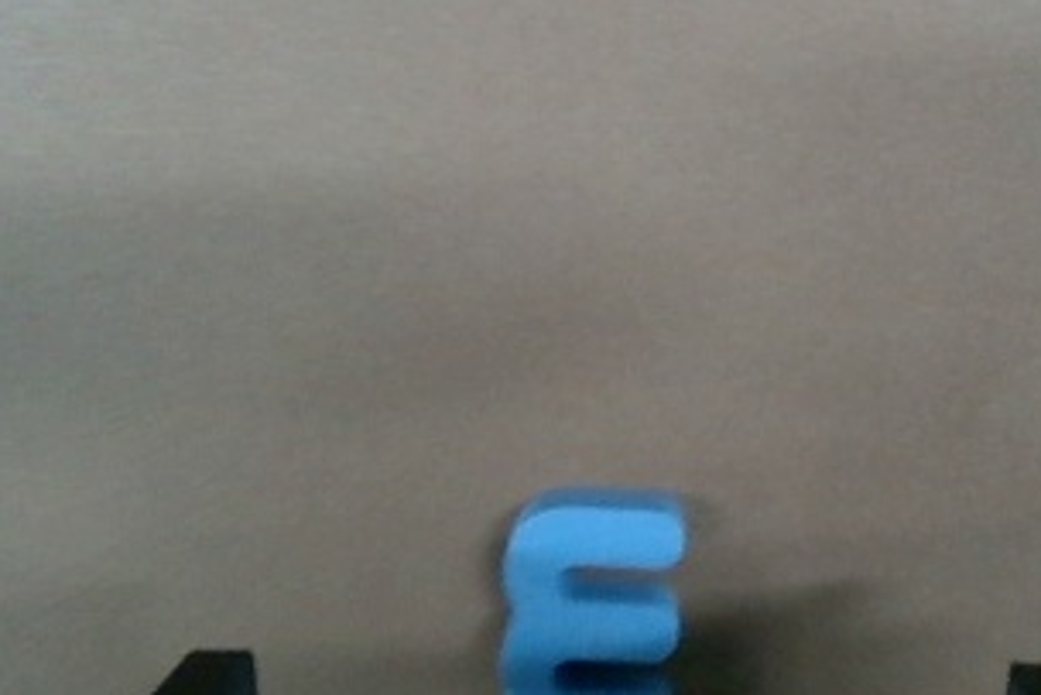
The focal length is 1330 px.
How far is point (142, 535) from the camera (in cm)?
18.5
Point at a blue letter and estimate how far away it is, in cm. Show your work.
Location: (587, 645)
Endpoints: (513, 620), (680, 626)
Apparent size = √((680 − 513)² + (626 − 620)²) = 167 px
Real size ≈ 2.3 cm
Depth = focal length × real size ÷ apparent size = 1330 × 2.3 ÷ 167 = 18.3 cm
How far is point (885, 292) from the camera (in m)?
0.181
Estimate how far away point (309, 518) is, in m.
0.185
